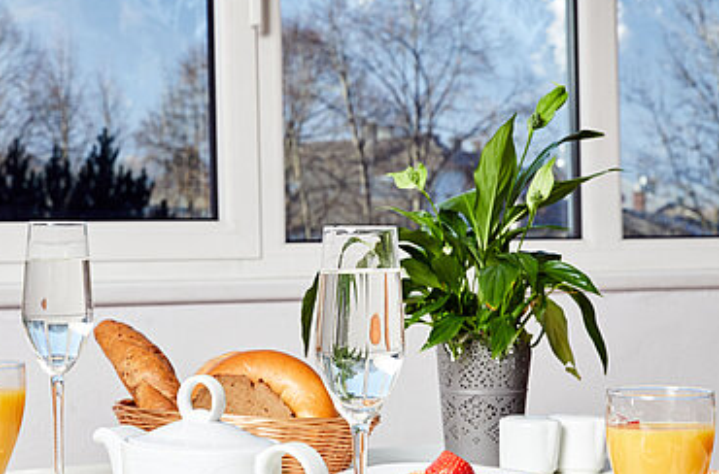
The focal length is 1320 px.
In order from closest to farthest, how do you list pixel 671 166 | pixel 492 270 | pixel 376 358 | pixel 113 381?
pixel 376 358 < pixel 492 270 < pixel 113 381 < pixel 671 166

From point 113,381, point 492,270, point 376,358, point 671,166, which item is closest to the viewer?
point 376,358

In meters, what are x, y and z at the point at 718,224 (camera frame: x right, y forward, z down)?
(0.81, 2.99, -0.03)

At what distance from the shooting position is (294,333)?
8.29ft

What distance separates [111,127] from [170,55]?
184mm

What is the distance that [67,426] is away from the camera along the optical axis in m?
2.38

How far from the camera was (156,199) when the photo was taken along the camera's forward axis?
8.51 feet

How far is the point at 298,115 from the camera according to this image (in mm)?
2691

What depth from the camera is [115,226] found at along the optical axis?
8.21ft

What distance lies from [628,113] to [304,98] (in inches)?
29.5

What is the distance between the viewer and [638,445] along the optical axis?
3.40ft

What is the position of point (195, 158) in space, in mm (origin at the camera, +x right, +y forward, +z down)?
(-326, 2615, -156)

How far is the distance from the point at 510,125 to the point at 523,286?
191 millimetres

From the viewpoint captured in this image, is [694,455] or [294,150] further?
[294,150]

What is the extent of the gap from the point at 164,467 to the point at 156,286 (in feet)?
4.71

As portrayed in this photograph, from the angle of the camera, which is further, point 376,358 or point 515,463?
point 515,463

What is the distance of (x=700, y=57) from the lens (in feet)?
9.88

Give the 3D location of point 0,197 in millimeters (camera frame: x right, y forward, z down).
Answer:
(-678, 2490, -75)

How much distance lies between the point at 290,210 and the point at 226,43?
0.36 meters

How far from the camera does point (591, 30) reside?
9.27 ft

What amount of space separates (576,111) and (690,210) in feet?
1.25

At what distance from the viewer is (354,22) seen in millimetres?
2754

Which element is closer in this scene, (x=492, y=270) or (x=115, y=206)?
(x=492, y=270)
